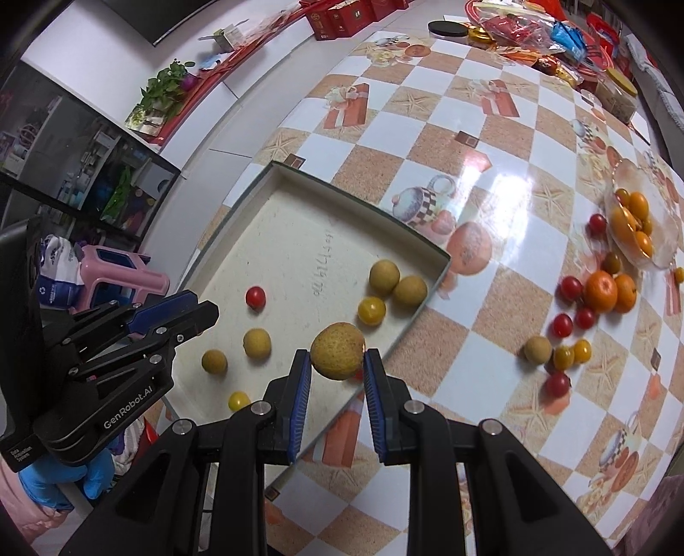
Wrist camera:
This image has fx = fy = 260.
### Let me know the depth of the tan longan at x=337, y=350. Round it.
11 cm

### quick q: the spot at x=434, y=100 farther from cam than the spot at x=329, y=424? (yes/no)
Yes

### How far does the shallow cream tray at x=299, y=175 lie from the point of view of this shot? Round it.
25 cm

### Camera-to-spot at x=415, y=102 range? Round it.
26 cm

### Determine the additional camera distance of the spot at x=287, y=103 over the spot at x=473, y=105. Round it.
90 cm

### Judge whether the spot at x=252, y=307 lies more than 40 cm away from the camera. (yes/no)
No

